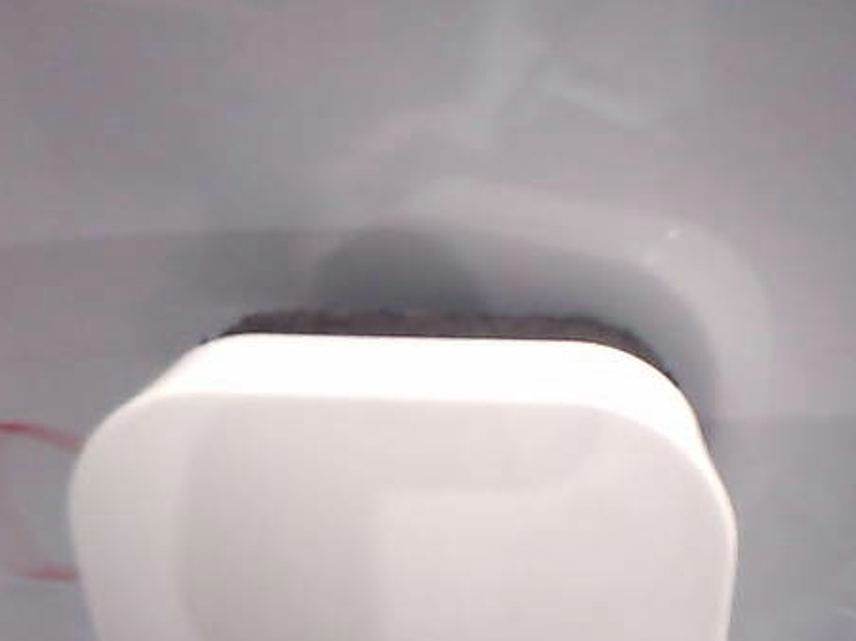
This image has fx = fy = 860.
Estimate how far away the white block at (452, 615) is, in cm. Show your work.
Physical size ≈ 5.7 cm
Edges: (90, 615), (729, 615)
Apparent size = 729 − 90 = 639 px
Depth = focal length × physical size ÷ apparent size = 860 × 5.7 ÷ 639 = 7.7 cm
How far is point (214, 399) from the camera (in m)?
0.070
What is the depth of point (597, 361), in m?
0.076
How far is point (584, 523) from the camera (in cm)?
7.4
